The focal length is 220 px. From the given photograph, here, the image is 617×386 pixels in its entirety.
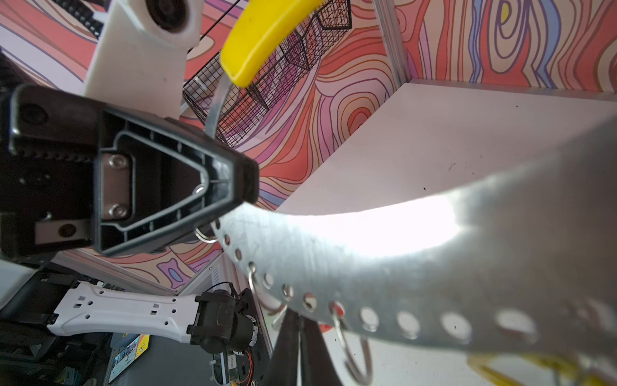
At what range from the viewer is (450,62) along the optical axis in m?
0.571

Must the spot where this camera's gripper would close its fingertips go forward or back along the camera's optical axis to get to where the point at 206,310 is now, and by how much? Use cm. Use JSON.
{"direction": "forward", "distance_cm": 29.3}

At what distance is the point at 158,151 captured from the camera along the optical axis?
0.352 ft

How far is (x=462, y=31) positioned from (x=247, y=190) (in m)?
0.681

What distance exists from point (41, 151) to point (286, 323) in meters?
0.121

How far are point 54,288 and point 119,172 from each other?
0.392 meters

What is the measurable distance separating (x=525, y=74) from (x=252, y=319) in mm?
763

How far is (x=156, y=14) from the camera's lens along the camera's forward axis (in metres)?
0.112

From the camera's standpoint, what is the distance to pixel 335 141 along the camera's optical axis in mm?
732

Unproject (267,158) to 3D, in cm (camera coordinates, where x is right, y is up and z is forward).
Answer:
(-9.0, 9.8, 66.1)

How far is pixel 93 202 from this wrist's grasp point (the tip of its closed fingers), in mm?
115

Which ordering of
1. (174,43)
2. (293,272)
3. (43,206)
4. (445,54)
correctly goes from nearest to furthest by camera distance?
(293,272) → (43,206) → (174,43) → (445,54)

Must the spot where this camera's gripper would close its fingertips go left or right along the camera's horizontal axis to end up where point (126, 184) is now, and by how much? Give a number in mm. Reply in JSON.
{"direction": "left", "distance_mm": 80}

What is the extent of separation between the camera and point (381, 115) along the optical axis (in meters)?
0.661

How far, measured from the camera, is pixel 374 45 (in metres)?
0.648

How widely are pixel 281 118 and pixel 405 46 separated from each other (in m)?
0.428

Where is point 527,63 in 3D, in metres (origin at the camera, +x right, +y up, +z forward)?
(0.474, 0.247, 0.442)

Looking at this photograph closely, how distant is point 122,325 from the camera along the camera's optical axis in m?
0.339

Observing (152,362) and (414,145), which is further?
(152,362)

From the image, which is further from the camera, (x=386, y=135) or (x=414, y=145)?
(x=386, y=135)

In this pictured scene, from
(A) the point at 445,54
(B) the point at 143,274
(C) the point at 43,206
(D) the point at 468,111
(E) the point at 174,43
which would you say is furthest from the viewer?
(B) the point at 143,274

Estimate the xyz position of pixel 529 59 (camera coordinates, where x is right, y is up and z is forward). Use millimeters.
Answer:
(470, 251, 435)

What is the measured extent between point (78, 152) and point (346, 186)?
0.525 m

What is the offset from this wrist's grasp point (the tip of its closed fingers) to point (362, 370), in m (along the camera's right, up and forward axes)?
(0.102, -0.205, 0.236)

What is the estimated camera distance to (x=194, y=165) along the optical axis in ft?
0.268

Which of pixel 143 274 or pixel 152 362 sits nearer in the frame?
pixel 152 362

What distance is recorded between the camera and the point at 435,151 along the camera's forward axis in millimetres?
483
